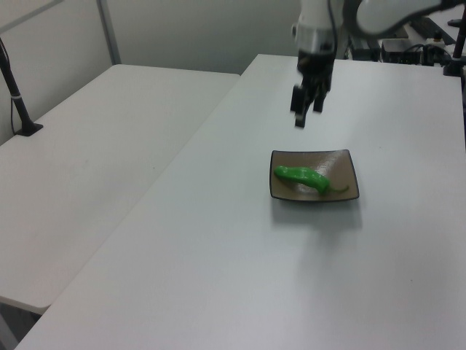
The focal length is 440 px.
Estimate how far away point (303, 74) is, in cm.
92.1
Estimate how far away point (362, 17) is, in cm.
74.1
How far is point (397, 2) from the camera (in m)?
0.725
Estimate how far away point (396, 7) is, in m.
0.728
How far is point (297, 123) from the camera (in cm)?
96.6
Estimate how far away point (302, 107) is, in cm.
92.0
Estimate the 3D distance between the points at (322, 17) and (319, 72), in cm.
11.0
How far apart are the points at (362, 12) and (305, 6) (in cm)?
14.4
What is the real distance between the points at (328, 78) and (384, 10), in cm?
27.5
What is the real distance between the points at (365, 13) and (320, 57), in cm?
16.2
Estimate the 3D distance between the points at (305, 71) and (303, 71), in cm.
0.4
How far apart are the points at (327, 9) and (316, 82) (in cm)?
16.0
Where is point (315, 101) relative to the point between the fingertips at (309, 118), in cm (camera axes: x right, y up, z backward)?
1.9, 4.1, -2.0
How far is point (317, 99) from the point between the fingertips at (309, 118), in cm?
5.2
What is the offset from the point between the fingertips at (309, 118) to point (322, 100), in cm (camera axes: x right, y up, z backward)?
3.2, 4.1, -0.9
